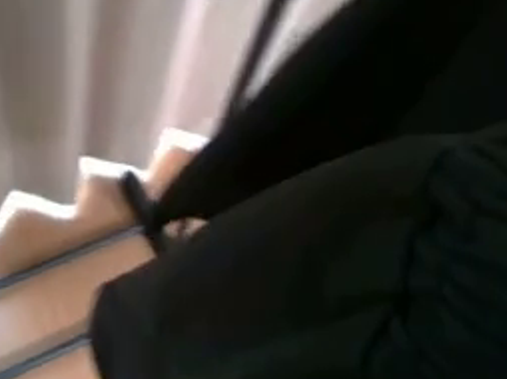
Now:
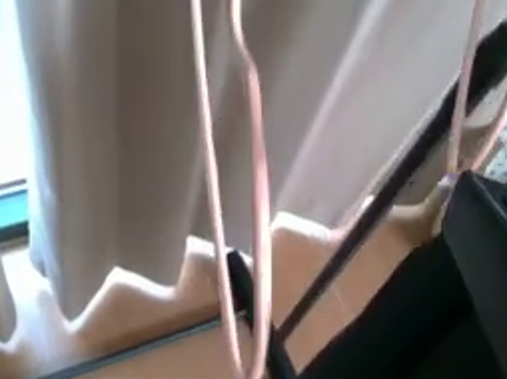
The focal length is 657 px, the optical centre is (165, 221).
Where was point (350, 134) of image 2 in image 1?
[224, 46]
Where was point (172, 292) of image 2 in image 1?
[72, 212]
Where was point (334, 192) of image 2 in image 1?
[213, 105]
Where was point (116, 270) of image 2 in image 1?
[14, 193]
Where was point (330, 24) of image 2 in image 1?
out of view
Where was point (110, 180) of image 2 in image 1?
out of view
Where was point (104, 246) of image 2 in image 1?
out of view
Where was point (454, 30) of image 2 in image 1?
out of view
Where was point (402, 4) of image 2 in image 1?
out of view
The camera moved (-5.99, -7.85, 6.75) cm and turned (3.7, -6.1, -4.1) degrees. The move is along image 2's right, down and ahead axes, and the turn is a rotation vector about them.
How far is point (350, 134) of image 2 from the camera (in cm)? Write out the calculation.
Same point in image 1: (224, 46)
Lens distortion: small
Without the rotation = (224, 46) rotated by (-3.7, 6.1, 4.1) degrees = (305, 95)
Parallax in x = 305 - 350 = -45 px
Pixels from centre = 305 - 165 = 140 px
Depth = (focal length · move right - pixels from centre · move ahead) / parallax = (657 · (-5.99) - 140 · 6.75) / (-45) = (-3935.43 - 945) / (-45) = -4880.43 / (-45) = 108.5 cm
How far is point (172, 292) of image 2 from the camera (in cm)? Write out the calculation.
Same point in image 1: (72, 212)
Lens distortion: small
Without the rotation = (72, 212) rotated by (-3.7, 6.1, 4.1) degrees = (142, 250)
Parallax in y = 250 - 292 = -42 px
Pixels from centre = 250 - 221 = 29 px
Depth = (focal length · move down - pixels from centre · move ahead) / parallax = (657 · (-7.85) - 29 · 6.75) / (-42) = (-5157.45 - 195.75) / (-42) = -5353.2 / (-42) = 127.5 cm
